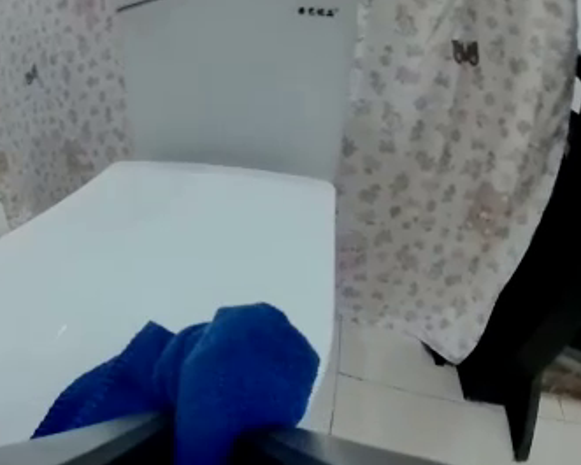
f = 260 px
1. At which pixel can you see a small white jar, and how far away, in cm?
The camera can't see the small white jar from here.
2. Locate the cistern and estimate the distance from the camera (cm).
(243, 69), 34.2 centimeters
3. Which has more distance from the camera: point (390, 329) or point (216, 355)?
point (390, 329)
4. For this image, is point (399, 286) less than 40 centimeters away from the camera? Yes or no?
no
